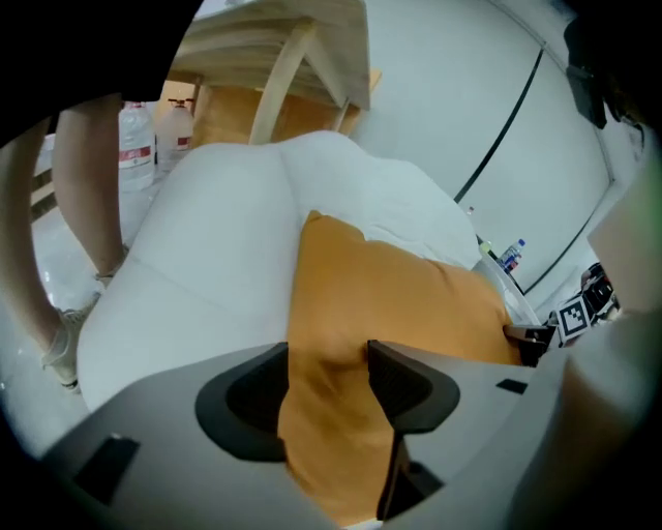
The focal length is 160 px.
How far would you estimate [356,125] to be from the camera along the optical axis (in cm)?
86.6

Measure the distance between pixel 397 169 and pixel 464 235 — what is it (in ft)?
0.939

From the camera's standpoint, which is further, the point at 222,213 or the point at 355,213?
the point at 355,213

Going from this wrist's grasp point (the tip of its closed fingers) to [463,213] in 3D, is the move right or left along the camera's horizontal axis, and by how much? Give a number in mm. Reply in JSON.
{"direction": "right", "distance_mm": 415}

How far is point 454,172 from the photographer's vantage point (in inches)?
34.94

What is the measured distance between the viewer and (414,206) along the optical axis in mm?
347

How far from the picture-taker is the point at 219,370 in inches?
2.57

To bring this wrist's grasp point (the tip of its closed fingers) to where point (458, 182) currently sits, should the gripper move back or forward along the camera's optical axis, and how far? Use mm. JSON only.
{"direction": "forward", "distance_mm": 810}

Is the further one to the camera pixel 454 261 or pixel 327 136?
pixel 454 261

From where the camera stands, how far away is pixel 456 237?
0.382m

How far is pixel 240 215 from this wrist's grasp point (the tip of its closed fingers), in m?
0.143

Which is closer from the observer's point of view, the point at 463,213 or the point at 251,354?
the point at 251,354

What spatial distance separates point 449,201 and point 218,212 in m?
0.556

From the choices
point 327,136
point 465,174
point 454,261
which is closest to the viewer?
point 327,136

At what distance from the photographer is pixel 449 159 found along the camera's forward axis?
850 mm

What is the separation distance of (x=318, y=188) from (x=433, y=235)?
0.320 m

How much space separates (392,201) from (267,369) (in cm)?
37.0

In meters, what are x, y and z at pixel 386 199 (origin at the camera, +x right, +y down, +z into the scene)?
(0.115, -0.155, 0.323)

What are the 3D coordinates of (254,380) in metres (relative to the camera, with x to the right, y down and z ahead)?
(-0.045, 0.063, 0.071)

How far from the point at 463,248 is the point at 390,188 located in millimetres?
287

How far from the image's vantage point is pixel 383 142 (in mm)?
899

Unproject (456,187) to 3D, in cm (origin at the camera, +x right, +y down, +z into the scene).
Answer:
(93.8, -62.4, 94.6)

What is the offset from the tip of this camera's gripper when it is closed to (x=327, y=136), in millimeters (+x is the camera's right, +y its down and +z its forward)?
(-21, -296, 125)

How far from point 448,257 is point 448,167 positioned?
1.025 meters

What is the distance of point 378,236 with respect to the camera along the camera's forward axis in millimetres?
317

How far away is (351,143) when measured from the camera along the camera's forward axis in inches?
10.60

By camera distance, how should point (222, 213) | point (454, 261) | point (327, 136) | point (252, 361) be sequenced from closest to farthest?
point (252, 361) < point (222, 213) < point (327, 136) < point (454, 261)
